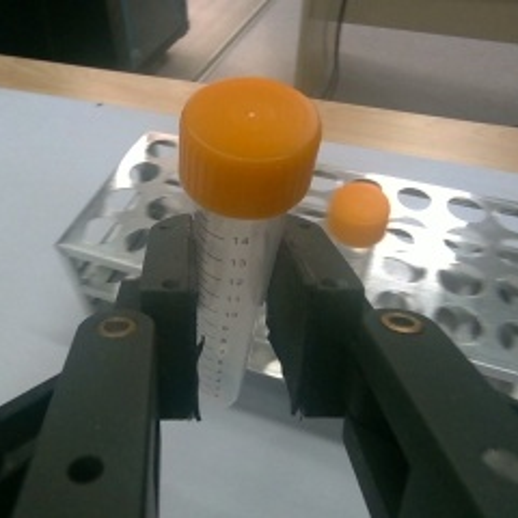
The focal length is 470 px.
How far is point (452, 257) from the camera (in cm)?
20.6
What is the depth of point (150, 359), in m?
0.066
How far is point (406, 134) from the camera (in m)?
0.428
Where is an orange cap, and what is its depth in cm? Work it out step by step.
Location: (251, 134)
Opposite edges: (180, 147), (318, 147)
Apparent size = 318 − 180 = 138 px
Actual size ≈ 1.7 cm
Distance from the camera = focal length × actual size / apparent size = 470 × 1.7 / 138 = 5.8 cm
